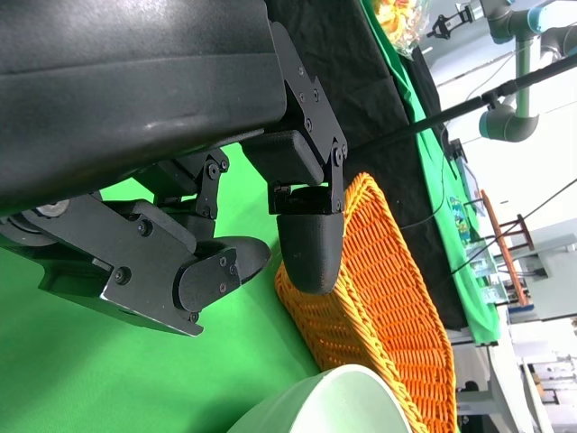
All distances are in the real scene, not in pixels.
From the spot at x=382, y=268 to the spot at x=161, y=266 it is thirty-nine centimetres.
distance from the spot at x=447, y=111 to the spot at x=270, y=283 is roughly sixty-three centimetres
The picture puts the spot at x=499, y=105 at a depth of one hundred forty-six centimetres.
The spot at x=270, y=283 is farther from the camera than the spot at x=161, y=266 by twenty-four centimetres.
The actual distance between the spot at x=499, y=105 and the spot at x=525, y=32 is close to thirty-three centimetres.
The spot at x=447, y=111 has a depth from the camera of seventy-six centimetres.
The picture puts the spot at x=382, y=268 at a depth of forty-five centimetres.
